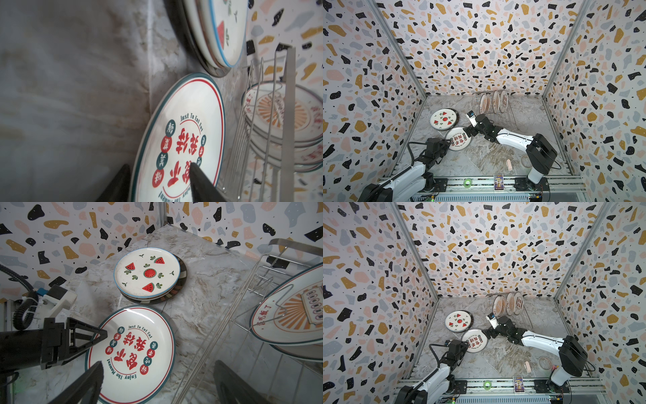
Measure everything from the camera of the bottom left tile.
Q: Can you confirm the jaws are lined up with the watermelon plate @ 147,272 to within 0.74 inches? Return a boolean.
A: False
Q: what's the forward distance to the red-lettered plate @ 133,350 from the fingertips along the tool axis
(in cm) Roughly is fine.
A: 13 centimetres.
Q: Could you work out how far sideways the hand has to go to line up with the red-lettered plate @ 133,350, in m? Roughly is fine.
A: 0.06 metres to the left.
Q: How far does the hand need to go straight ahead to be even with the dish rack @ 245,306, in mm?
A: 202 millimetres.
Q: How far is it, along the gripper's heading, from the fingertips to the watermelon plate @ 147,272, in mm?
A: 299 millimetres.
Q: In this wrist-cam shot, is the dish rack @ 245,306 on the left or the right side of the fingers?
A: Right.
